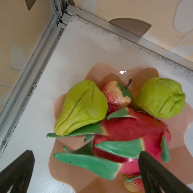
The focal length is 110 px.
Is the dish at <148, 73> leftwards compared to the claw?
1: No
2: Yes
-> 1
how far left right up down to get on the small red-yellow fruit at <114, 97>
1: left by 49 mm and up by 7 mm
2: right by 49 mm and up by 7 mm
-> 2
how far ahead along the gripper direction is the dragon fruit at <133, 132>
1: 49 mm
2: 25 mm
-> 1
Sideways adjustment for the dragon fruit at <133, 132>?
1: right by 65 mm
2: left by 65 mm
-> 1
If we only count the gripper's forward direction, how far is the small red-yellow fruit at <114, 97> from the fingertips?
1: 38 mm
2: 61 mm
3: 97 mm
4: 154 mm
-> 3
